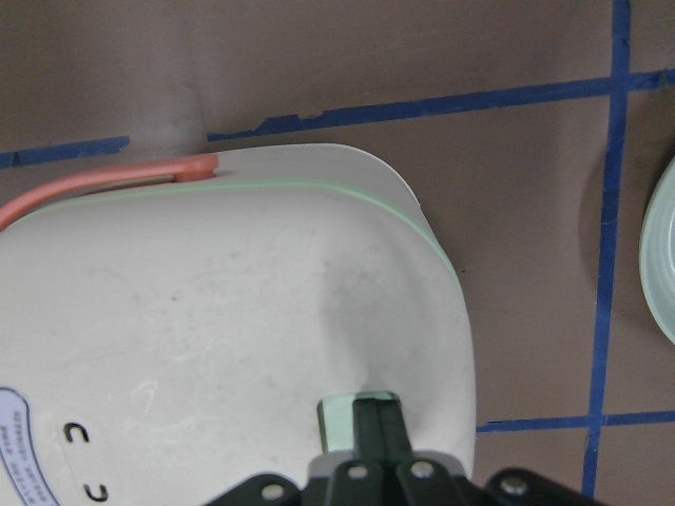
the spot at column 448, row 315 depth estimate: 0.152 m
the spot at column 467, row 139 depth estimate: 0.296 m
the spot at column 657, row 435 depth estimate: 0.360 m
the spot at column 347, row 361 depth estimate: 0.145 m
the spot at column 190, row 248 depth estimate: 0.141 m
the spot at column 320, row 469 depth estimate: 0.137 m
